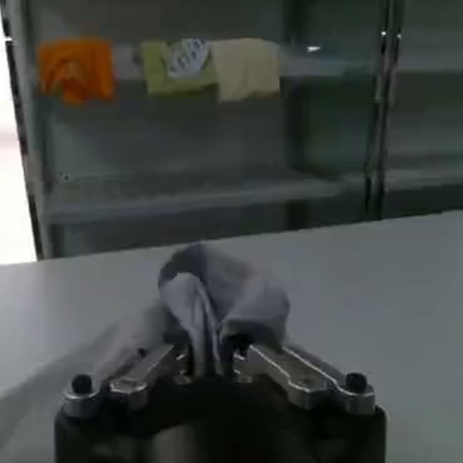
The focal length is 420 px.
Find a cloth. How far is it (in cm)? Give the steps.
Position in the image: (74, 62)
Endpoints: (39, 74), (112, 69)
Size in pixels = sqrt((112 - 39)^2 + (74 - 69)^2) = 73 px
Physical size: about 17.8 cm
Depth = focal length * physical size / size in pixels = 420 * 17.8 / 73 = 102.4 cm
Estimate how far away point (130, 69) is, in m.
1.084
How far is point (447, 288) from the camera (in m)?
0.474
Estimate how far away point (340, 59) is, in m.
1.201
